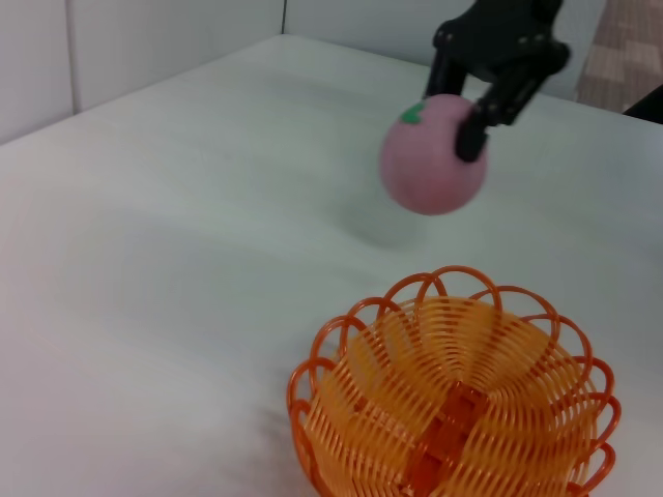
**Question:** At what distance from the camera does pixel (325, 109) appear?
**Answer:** 62 cm

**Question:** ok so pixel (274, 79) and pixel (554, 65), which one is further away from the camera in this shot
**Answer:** pixel (274, 79)

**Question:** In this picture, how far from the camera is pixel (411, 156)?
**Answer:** 36 cm

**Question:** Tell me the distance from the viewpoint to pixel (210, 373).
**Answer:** 31 cm

